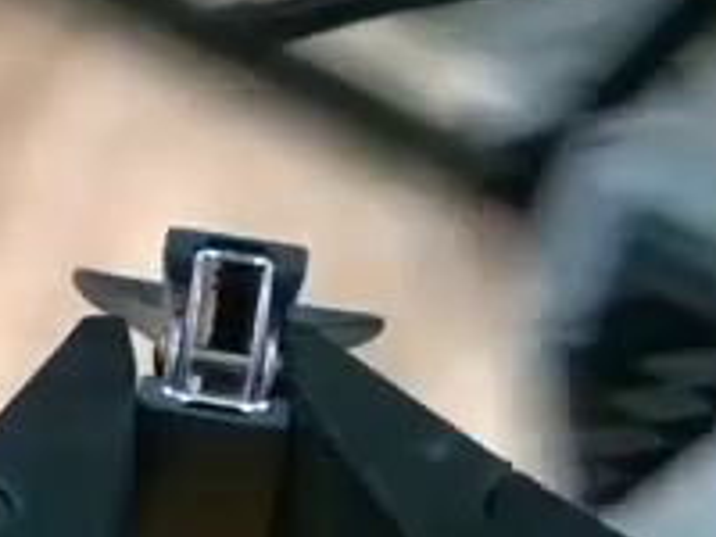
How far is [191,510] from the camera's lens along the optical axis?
9.8 cm

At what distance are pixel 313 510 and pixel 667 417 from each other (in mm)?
828

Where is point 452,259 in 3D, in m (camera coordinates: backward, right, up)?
(-0.745, 0.054, 0.007)

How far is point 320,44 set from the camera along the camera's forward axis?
0.786 metres

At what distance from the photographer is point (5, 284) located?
509mm

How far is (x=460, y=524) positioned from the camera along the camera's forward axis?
0.072 m

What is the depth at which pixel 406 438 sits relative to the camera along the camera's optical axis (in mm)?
84

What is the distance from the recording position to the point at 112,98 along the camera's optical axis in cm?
65.1

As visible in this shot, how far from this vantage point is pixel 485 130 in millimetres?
832

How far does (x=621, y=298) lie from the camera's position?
0.832 meters

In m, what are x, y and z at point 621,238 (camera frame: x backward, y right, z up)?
(-0.856, 0.174, 0.023)

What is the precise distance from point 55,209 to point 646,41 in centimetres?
36.2

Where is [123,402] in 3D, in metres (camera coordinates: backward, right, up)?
(-0.087, -0.018, -0.010)

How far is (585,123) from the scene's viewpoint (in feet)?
2.448
